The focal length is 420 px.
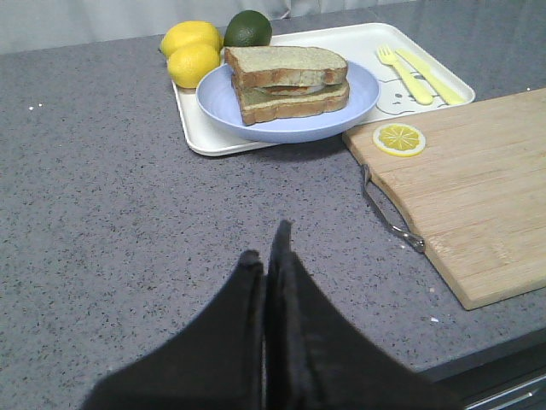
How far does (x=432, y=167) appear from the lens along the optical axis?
0.435m

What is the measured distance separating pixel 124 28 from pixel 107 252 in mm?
463

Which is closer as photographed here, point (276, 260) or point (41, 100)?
point (276, 260)

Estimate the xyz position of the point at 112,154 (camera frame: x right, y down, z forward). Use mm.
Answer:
(-186, -37, 484)

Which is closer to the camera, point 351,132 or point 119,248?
point 119,248

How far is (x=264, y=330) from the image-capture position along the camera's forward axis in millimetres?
103

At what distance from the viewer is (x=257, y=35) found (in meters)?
0.601

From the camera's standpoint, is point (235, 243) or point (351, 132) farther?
point (351, 132)

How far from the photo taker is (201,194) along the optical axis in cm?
43.5

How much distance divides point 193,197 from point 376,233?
0.186m

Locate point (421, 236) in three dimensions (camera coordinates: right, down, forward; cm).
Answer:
(13.1, 4.4, 37.3)

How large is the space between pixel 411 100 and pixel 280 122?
190 mm

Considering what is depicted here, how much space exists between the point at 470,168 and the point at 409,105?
145 millimetres

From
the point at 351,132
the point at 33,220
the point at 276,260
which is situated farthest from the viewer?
the point at 351,132

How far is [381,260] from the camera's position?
37.1 centimetres

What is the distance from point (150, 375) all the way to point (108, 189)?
0.412 metres

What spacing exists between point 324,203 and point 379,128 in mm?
125

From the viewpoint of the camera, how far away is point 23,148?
19.46 inches

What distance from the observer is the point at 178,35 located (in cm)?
58.3

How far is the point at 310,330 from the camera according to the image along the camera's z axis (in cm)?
7.8

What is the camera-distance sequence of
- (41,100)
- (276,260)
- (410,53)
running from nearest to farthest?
(276,260)
(41,100)
(410,53)

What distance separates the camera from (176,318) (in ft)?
1.092

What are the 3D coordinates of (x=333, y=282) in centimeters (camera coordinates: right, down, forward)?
(5.1, 8.1, 35.5)
